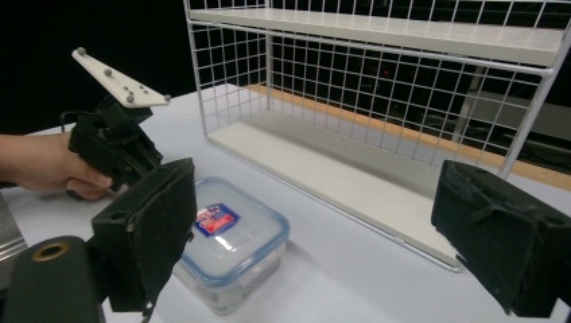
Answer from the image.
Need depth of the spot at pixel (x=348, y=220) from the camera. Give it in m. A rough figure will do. 0.34
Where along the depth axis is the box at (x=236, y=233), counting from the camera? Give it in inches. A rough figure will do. 10
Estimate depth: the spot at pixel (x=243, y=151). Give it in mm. 443
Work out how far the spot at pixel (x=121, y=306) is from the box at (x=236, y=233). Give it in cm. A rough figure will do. 18
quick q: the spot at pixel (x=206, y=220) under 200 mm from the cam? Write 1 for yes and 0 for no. 0
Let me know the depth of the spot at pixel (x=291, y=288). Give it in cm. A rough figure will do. 26
